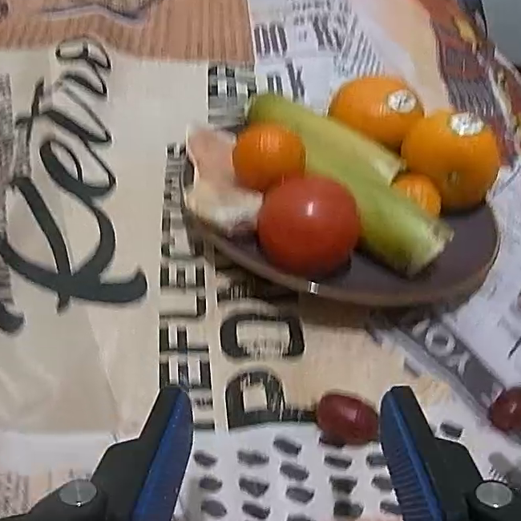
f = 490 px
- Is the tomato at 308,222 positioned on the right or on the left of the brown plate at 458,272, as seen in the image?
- left
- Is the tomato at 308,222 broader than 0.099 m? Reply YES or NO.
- NO
